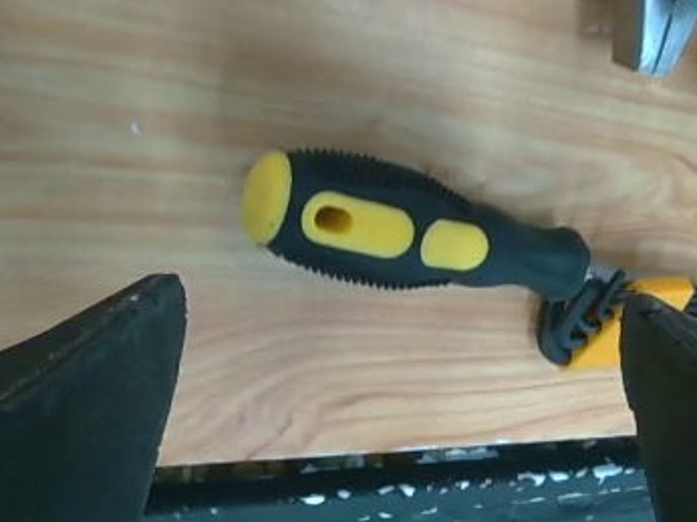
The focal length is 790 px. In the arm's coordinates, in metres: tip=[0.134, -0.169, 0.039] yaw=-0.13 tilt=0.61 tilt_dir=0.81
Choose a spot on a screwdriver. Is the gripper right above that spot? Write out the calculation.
Screwdriver: pixel (363, 220)
Where the gripper would land: (380, 285)
Gap right in the image ≈ -0.004 m
Gap up in the image ≈ 0.015 m
Image right, in the arm's axes = (cos(yaw), sin(yaw)) = (cos(-0.13), sin(-0.13)) = (0.992, -0.130)
Image up, in the arm's axes = (-sin(yaw), cos(yaw)) = (0.130, 0.992)
Move = gap right × image right + gap up × image up = -0.004 × (0.992, -0.130) + 0.015 × (0.130, 0.992) = (-0.002, 0.015) m
Target = tip + move = (0.134, -0.169) + (-0.002, 0.015) = (0.132, -0.154) m
Distance to move = √((-0.002)² + 0.015²) = 0.015 m
Lined up (within 0.02 m)? 0.015 < 0.02, so yes
